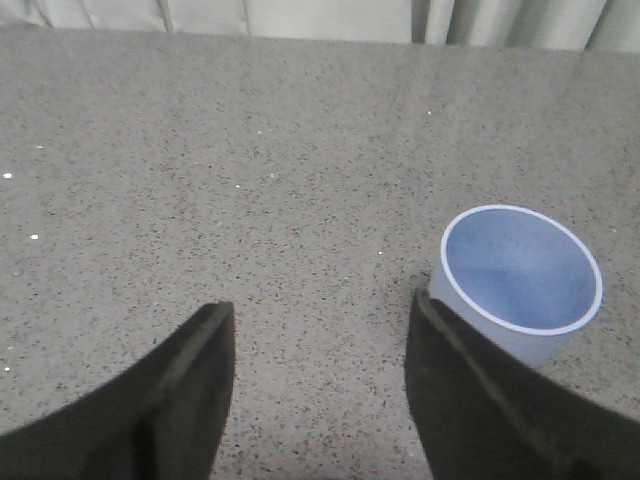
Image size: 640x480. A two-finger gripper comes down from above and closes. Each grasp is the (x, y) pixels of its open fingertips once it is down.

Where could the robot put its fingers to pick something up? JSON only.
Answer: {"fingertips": [[427, 254], [583, 342]]}

